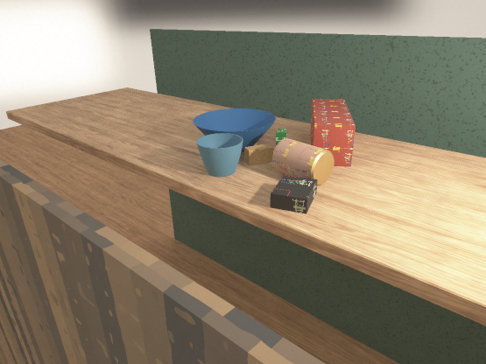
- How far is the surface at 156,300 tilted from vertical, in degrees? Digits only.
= 0
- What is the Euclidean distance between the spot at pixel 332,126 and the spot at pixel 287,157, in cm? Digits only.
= 13.3
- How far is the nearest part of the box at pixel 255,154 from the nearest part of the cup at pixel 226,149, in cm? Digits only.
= 2.4
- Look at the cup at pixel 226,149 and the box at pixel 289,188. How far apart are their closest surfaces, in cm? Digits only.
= 11.3
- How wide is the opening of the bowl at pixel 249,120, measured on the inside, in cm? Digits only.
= 20.6
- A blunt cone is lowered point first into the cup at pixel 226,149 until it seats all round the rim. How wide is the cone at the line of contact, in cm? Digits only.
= 9.5
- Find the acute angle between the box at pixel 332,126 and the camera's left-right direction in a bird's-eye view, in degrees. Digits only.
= 82
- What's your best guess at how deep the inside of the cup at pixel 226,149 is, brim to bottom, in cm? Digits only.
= 6.4
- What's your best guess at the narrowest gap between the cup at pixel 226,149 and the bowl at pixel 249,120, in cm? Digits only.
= 0.6
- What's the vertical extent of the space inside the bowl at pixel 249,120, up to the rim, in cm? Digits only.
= 6.6
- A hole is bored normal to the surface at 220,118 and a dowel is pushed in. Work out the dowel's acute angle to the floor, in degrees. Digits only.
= 39
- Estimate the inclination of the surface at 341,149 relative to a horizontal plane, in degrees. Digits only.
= 90
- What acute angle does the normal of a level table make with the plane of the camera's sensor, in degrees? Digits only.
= 25
